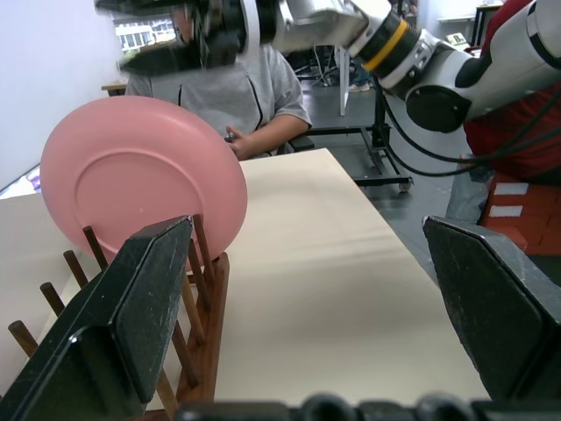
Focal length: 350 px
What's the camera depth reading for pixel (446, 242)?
9.2 centimetres
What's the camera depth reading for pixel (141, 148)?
29.9 centimetres
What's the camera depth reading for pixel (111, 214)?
33.3 centimetres
